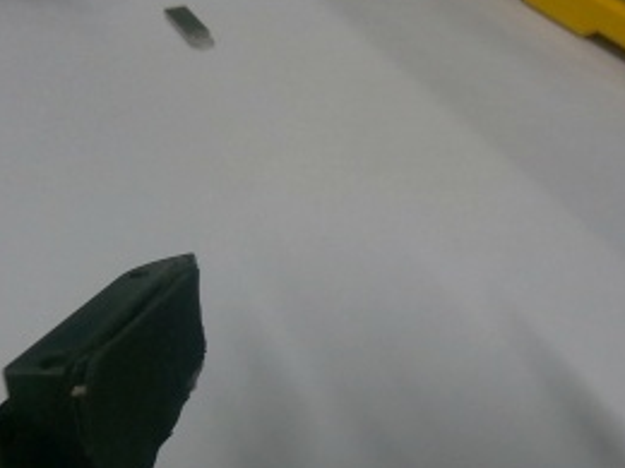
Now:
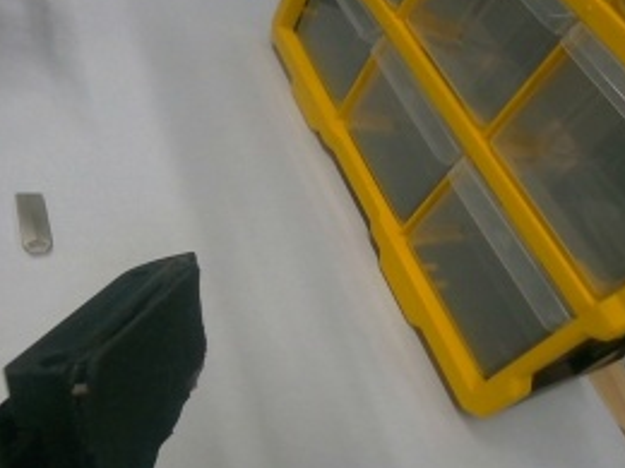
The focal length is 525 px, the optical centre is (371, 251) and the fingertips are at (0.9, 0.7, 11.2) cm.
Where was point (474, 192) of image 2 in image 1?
out of view
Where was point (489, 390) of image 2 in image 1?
out of view
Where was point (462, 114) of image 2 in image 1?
out of view
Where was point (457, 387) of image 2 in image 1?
out of view
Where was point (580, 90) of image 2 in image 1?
out of view
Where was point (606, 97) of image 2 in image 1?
out of view
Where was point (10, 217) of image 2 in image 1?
[168, 26]
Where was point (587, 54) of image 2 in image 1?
out of view
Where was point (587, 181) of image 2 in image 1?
out of view
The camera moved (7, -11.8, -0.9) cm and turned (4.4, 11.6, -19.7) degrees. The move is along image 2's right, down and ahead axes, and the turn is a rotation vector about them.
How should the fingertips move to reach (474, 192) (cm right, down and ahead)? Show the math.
Same point in image 1: out of view, so can't triangulate
Depth by eye: about 31.3 cm
Right of the camera = (x - centre x) * depth / focal length = (474 - 371) * 31.3 / 525 = 6.1 cm
Down from the camera = (y - centre y) * depth / focal length = (192 - 251) * 31.3 / 525 = -3.5 cm
Offset = (right, down, depth) - fingertips = (6.1, -3.5, 31.3) - (0.9, 0.7, 11.2) = (5.2, -4.2, 20.1) cm
Between the fingers? no
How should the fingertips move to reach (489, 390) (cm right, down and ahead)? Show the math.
Same point in image 1: out of view, so can't triangulate
Depth by eye: about 31.1 cm
Right of the camera = (x - centre x) * depth / focal length = (489 - 371) * 31.1 / 525 = 7.0 cm
Down from the camera = (y - centre y) * depth / focal length = (390 - 251) * 31.1 / 525 = 8.2 cm
Offset = (right, down, depth) - fingertips = (7.0, 8.2, 31.1) - (0.9, 0.7, 11.2) = (6.1, 7.5, 19.9) cm
Between the fingers? no
